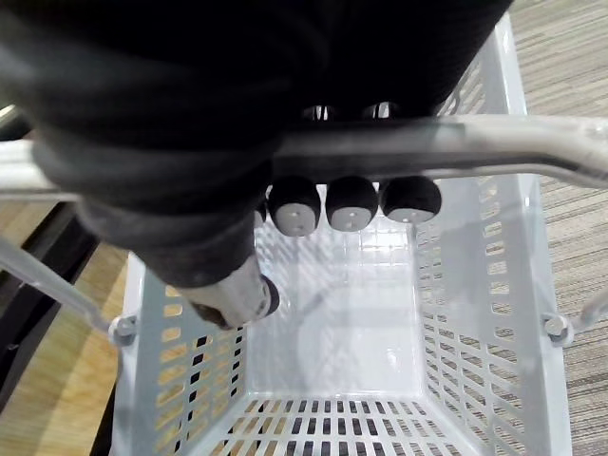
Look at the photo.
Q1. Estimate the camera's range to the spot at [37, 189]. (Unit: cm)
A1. 7.9 cm

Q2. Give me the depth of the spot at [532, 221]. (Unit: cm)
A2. 15.6 cm

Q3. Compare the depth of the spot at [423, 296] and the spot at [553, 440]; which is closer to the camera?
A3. the spot at [553, 440]

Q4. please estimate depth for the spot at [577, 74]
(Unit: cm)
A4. 71.9 cm

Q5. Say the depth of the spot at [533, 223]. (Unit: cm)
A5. 15.6 cm

